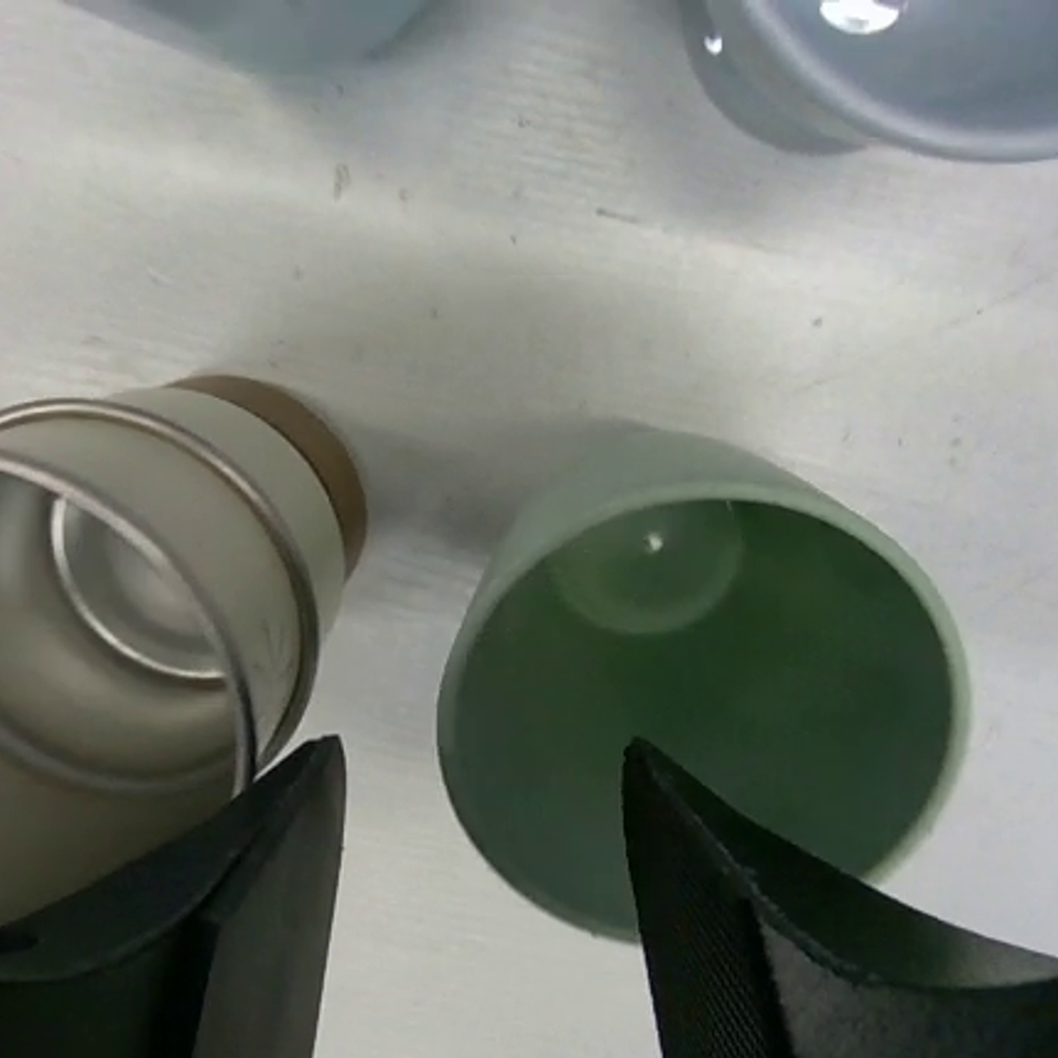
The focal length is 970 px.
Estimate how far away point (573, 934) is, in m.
0.29
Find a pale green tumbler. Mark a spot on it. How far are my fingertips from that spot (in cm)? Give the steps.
Where the fingertips would meet: at (476, 720), depth: about 14.9 cm
Pale green tumbler: at (681, 600), depth: about 24.2 cm
Ahead = object depth - fingertip depth = 24.2 - 14.9 = 9.3 cm
Right of the fingertips: about 5.0 cm
Down from the fingertips: about -1.9 cm
Total distance = sqrt(ahead^2 + right^2 + down^2) = sqrt(9.3^2 + 5.0^2 + (-1.9)^2) = 10.7 cm
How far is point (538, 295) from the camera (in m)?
0.22
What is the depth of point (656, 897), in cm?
11.6
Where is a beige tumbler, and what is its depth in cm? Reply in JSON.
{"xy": [20, 639], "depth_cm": 19.0}
